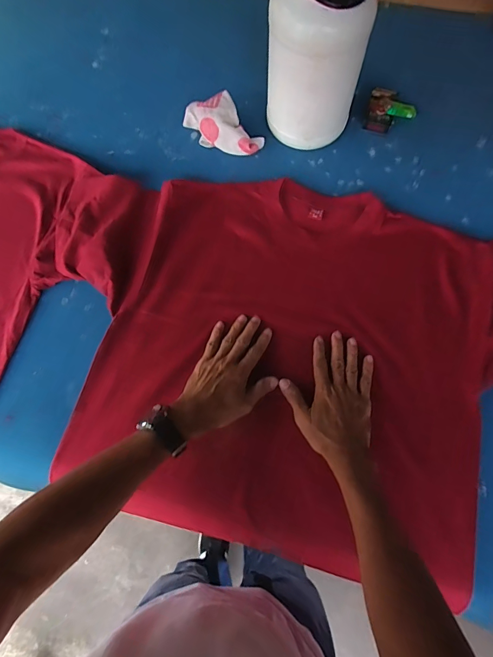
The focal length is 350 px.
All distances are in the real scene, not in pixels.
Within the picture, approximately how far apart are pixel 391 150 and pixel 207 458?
0.639m

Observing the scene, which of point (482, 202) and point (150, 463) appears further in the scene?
point (482, 202)

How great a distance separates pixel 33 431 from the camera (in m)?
0.545

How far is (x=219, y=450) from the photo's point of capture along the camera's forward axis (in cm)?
50.4

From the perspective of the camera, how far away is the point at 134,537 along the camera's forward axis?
4.286 ft

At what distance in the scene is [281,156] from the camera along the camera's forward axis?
676 mm

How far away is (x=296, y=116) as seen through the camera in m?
0.607

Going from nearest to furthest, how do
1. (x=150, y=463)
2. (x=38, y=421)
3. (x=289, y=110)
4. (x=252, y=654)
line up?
(x=252, y=654) → (x=150, y=463) → (x=38, y=421) → (x=289, y=110)

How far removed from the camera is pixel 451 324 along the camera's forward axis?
0.543m

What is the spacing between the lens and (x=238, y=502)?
49.7 centimetres

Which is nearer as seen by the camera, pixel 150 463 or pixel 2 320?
pixel 150 463

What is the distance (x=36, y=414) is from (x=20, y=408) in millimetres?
25

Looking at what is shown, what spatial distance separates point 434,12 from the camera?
75.6cm

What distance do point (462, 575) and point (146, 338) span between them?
0.543 m

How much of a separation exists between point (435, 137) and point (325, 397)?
562mm

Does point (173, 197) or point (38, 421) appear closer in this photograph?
point (38, 421)

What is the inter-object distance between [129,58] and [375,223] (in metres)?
0.647

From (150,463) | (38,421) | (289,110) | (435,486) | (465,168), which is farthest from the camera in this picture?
(465,168)

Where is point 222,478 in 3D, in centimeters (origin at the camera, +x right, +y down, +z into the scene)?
(-3.4, 21.2, 50.3)

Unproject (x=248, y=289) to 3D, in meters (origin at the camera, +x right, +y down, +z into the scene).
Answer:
(0.003, -0.065, 0.597)

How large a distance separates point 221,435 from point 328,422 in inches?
5.92

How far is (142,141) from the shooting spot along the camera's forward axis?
2.290 ft

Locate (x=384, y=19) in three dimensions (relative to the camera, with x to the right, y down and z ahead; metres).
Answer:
(0.280, -0.629, 0.720)
